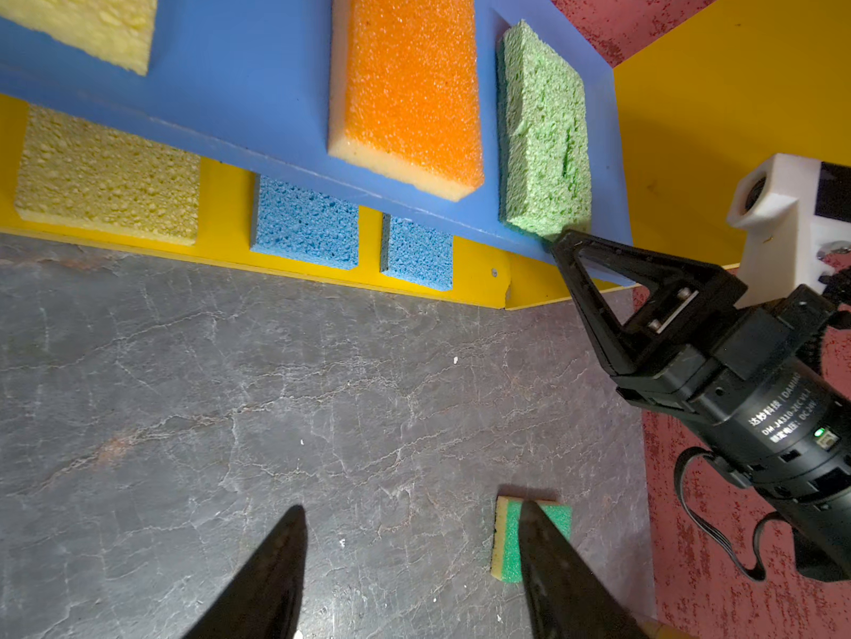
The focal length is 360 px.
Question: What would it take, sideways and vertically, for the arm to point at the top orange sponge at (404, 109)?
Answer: Left by 4 millimeters and up by 92 millimeters

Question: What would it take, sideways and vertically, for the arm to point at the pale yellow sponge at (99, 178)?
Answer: Left by 167 millimeters and up by 63 millimeters

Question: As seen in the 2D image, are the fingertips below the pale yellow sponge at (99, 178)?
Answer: Yes

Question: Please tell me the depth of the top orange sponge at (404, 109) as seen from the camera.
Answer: About 145 millimeters

